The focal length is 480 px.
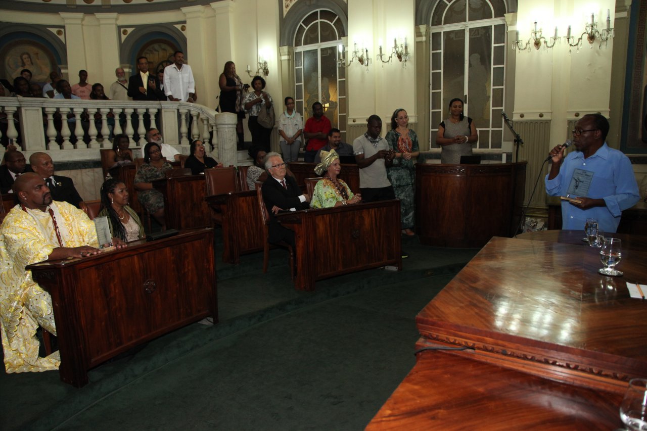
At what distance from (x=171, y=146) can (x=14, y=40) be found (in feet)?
21.3

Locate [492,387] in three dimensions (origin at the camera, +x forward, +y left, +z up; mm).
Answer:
(1366, -482, -493)

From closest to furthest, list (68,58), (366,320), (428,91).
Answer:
1. (366,320)
2. (428,91)
3. (68,58)

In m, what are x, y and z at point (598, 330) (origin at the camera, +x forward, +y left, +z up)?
(1.55, -0.89, -0.37)

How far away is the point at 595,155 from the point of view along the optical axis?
334 cm

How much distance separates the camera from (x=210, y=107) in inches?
420

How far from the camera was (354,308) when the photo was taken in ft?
13.7

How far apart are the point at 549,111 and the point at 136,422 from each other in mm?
6569

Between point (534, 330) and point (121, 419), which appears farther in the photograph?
point (121, 419)

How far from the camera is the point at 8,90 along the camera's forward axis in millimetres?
9312

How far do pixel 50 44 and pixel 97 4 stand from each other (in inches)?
57.1

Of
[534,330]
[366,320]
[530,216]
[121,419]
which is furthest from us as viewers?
[530,216]

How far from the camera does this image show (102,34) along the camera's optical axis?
1129 cm

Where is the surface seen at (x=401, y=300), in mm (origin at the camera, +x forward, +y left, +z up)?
(4379, -712, -784)

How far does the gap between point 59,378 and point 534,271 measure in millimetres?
2783

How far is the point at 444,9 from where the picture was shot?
8039mm

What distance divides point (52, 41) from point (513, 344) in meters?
12.7

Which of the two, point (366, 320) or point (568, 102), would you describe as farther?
point (568, 102)

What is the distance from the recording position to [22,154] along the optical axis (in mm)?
4977

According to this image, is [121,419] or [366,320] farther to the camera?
[366,320]

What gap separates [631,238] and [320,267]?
96.7 inches

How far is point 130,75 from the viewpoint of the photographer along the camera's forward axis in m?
11.5

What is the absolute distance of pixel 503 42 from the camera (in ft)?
24.8
